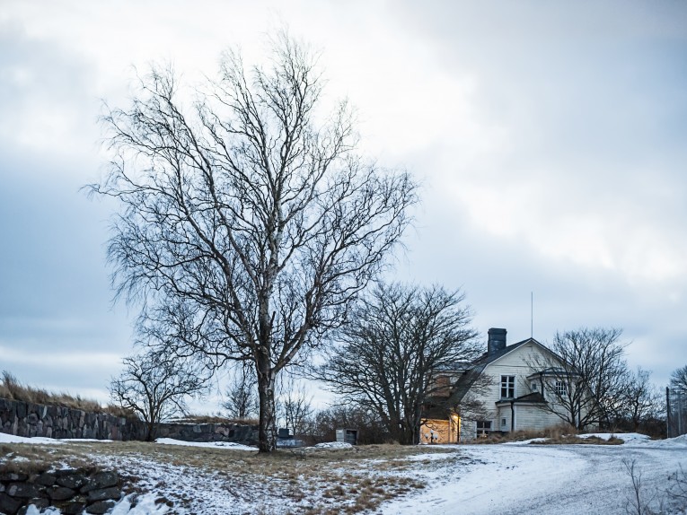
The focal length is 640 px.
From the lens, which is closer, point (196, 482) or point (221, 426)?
point (196, 482)

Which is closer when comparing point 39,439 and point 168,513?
point 168,513

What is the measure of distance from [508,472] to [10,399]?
441 inches

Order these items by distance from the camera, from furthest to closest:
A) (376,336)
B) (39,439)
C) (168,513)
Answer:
1. (376,336)
2. (39,439)
3. (168,513)

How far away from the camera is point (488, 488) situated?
40.5ft

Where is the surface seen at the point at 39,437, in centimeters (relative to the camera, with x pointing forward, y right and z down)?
(1496, -709, 420)

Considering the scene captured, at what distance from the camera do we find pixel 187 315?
57.1 ft

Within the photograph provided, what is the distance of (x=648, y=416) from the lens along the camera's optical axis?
1692 inches

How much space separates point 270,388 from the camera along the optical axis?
17.7m

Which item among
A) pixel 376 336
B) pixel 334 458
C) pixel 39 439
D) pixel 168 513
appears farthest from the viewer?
pixel 376 336

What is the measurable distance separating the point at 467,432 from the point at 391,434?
950 centimetres

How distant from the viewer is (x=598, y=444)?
2168 centimetres

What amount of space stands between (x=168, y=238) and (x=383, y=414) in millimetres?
19803

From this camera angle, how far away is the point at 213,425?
24852 millimetres

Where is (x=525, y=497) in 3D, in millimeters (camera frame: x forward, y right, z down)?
(11086, 3128, 4124)

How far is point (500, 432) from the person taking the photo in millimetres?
41515

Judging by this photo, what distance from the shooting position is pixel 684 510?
28.3ft

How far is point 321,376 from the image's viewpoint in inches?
1339

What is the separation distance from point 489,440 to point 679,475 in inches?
740

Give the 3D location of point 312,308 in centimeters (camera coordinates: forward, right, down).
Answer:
(1838, -87, 145)

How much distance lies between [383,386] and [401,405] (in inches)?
68.4

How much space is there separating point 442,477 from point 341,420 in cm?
2438
